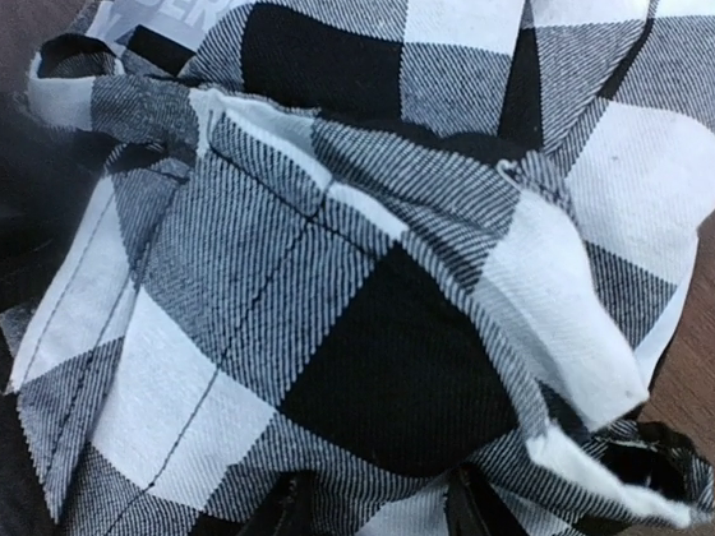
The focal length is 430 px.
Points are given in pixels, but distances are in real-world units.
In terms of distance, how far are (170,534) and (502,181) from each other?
0.332 feet

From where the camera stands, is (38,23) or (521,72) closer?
(521,72)

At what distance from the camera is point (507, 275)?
0.070m

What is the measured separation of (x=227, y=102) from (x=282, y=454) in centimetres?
7.3

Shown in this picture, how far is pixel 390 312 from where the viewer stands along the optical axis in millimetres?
75

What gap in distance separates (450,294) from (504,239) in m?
0.013

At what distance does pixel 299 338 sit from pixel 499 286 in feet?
0.119

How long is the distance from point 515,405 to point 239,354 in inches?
2.01

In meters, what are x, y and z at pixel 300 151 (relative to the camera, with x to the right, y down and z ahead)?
(-0.011, -0.022, 0.079)

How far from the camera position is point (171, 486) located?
0.259ft

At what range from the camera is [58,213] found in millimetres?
80

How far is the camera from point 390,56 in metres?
0.091

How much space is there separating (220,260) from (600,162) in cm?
7.8

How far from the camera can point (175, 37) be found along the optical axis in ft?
0.373

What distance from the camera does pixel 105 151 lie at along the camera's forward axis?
0.096 meters

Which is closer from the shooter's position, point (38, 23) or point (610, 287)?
point (610, 287)

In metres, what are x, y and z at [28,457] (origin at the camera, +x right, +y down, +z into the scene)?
(-0.079, 0.046, 0.076)

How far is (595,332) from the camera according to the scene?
0.217 feet

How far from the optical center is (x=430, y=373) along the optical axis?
0.242 feet

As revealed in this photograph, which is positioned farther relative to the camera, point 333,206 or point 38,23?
point 38,23

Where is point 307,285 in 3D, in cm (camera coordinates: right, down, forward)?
(-0.9, 0.3, 7.7)
